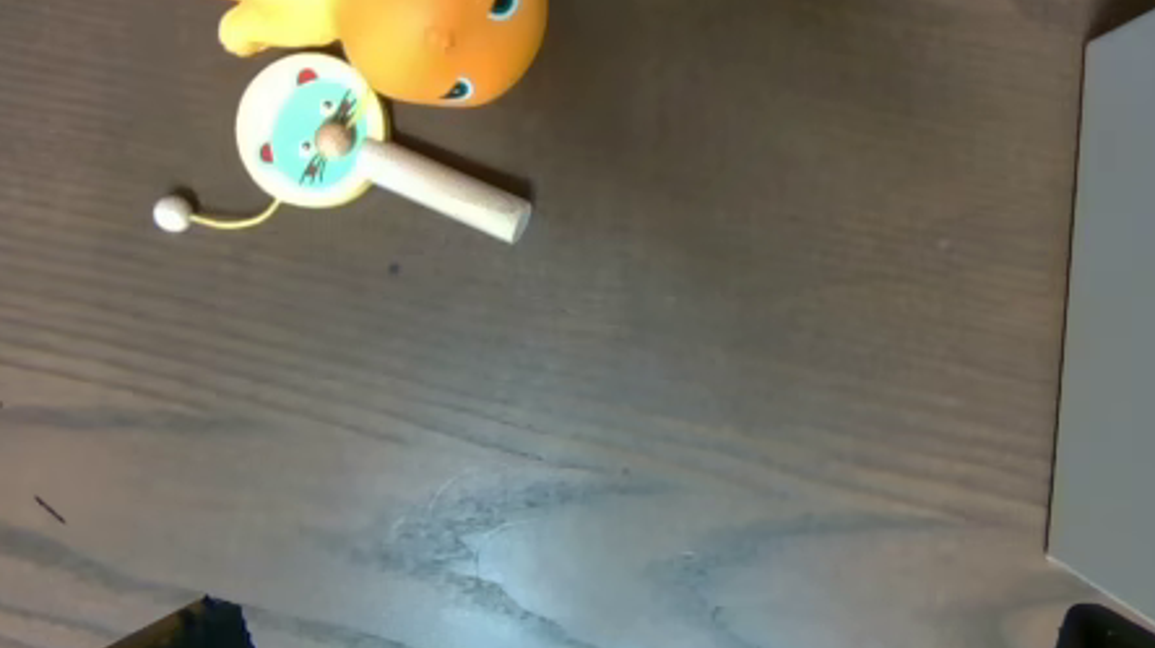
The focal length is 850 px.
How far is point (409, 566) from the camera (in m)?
0.301
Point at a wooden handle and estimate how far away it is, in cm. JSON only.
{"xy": [404, 170], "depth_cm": 27.7}
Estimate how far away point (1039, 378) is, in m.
0.304
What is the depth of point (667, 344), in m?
0.298
